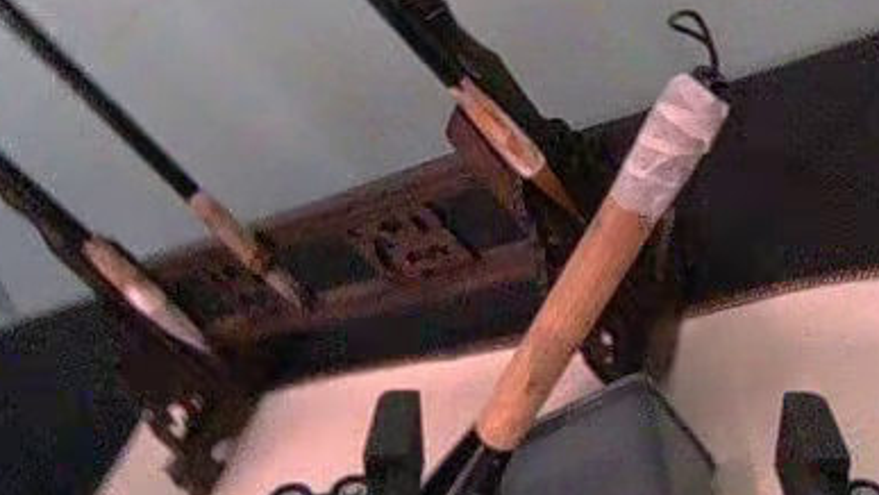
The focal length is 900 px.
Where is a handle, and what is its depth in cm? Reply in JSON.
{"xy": [684, 123], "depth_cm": 19.1}
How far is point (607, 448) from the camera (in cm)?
25.3
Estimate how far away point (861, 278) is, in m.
0.305
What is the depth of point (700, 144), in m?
0.193
